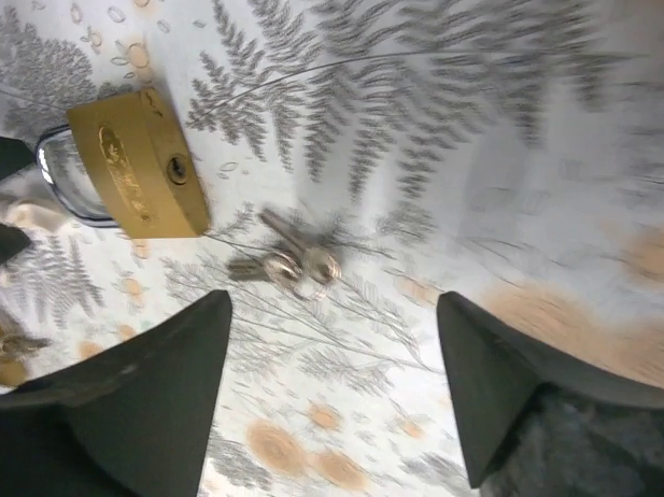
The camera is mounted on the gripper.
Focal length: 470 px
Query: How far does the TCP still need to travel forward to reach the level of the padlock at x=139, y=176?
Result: About 7.0 cm.
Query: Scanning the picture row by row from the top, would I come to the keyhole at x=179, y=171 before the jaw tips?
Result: Yes.
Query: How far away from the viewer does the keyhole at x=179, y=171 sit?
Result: About 20.1 cm.
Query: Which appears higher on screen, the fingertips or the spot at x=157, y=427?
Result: The fingertips.
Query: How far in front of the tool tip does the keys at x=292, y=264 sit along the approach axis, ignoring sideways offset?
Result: About 4.3 cm.
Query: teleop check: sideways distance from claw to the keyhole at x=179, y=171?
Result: Left 6.8 cm.
